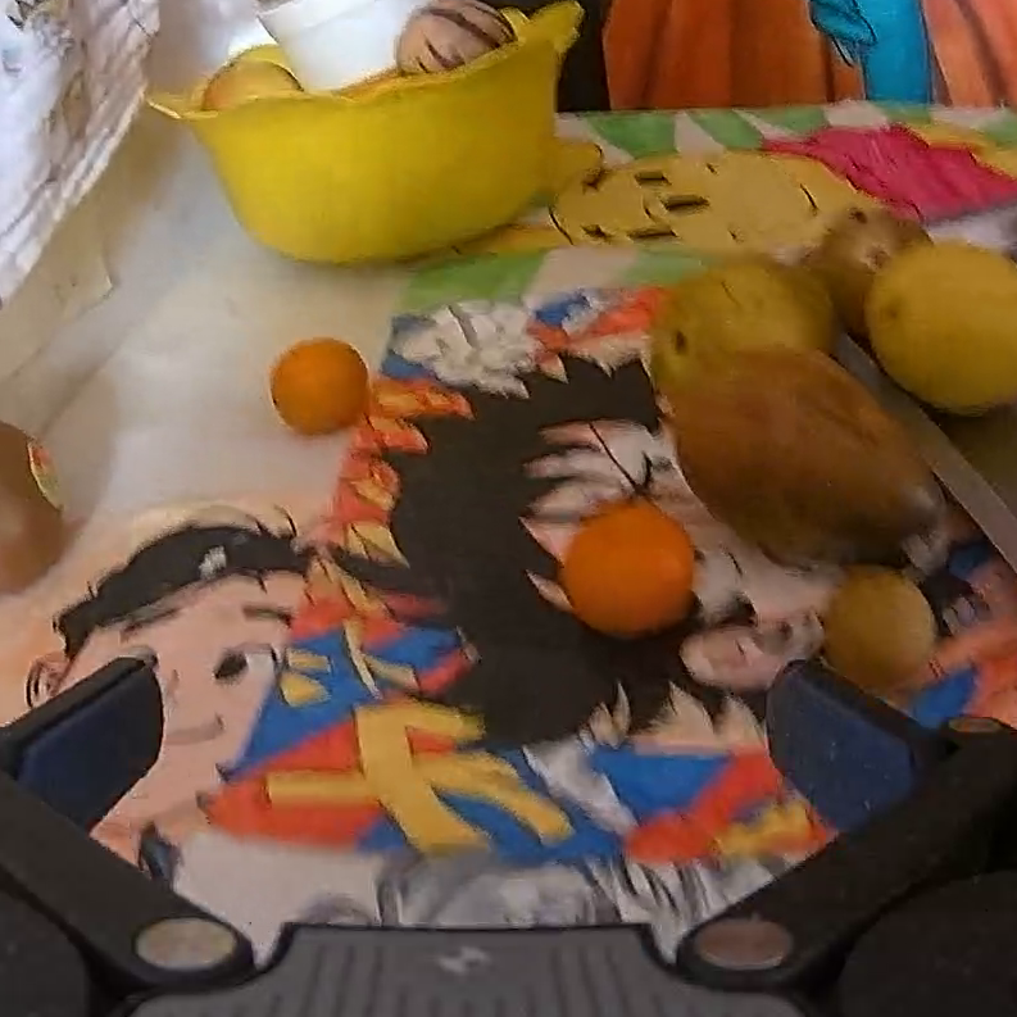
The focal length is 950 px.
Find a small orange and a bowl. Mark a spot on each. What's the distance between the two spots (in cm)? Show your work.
Small orange: pixel (626, 570), depth ≈ 22.3 cm
Bowl: pixel (373, 149), depth ≈ 39.6 cm
Difference in the image plane ≈ 17.3 cm
Depth difference = 39.6 − 22.3 = 17.3 cm
Total distance = √(difference in the image plane² + depth difference²) = √(17.3² + 17.3²) = 24.5 cm
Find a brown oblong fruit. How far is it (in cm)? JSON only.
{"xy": [811, 455], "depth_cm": 21.9}
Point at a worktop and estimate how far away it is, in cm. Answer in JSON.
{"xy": [227, 316], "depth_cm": 44.0}
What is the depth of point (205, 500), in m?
0.312
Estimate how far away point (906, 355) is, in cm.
26.6
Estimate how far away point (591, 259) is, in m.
0.430
